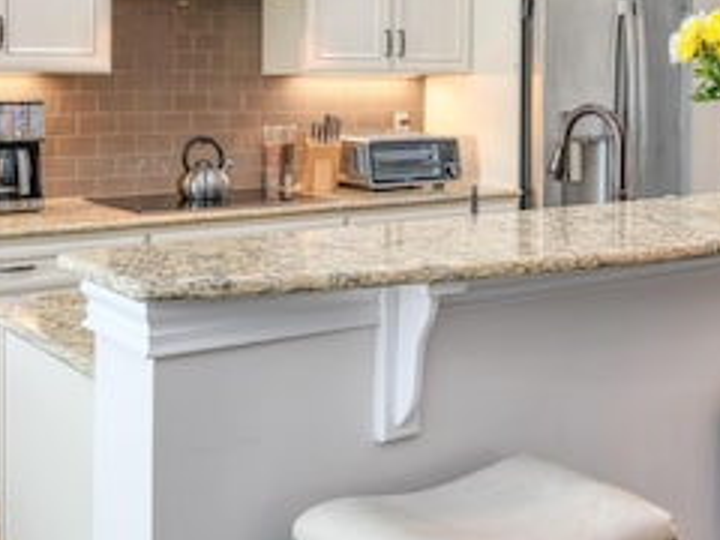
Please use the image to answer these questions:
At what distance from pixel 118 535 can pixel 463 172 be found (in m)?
3.33

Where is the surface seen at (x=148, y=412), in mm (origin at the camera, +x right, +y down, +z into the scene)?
(-287, 190, 1621)

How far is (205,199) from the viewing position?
414cm

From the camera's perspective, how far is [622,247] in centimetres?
191

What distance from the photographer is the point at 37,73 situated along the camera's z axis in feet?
12.6

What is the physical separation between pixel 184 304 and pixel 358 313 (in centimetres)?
31

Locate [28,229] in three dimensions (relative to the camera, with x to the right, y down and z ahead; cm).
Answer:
(-98, -12, 346)

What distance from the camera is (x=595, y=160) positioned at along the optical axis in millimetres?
4768

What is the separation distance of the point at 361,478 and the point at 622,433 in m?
0.59

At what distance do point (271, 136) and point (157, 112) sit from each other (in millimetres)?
495

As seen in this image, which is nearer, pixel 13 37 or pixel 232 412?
pixel 232 412

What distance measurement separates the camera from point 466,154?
15.9 ft

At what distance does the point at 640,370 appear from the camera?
2200 mm

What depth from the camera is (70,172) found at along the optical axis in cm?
416

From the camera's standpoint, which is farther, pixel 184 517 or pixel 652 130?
pixel 652 130

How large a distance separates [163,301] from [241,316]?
0.50 ft

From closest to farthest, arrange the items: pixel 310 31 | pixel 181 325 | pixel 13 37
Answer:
pixel 181 325, pixel 13 37, pixel 310 31

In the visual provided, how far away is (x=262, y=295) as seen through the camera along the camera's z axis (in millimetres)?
1579

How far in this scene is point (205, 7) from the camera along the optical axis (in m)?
4.39

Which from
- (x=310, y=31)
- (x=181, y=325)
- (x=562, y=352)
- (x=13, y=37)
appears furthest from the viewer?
(x=310, y=31)

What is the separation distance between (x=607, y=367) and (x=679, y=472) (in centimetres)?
30

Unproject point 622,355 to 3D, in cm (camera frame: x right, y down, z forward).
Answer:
(48, 15, 216)

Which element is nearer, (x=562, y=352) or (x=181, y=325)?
(x=181, y=325)
